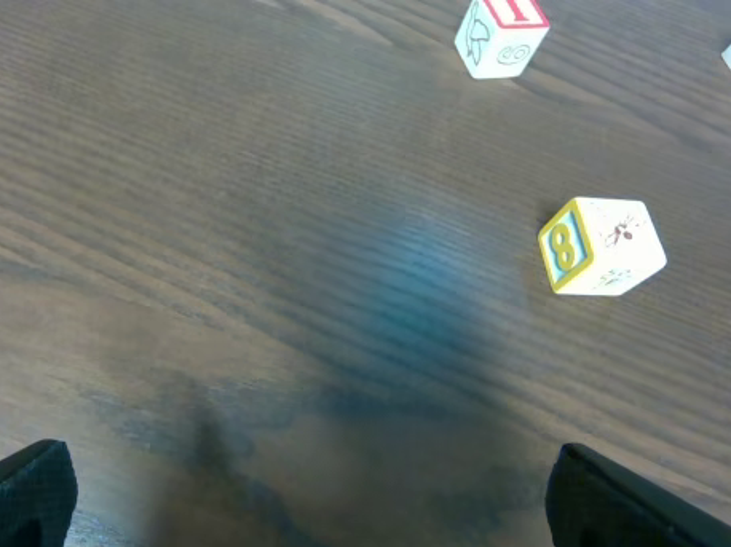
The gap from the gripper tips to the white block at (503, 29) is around 9 inches.
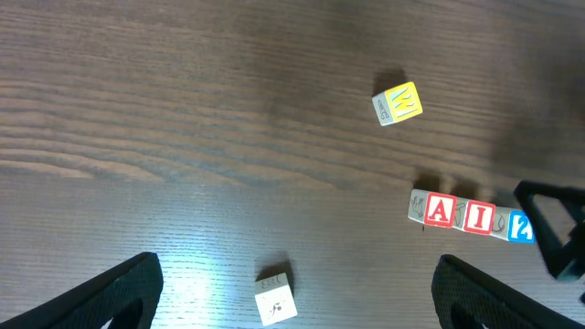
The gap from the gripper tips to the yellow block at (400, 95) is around 9 inches.
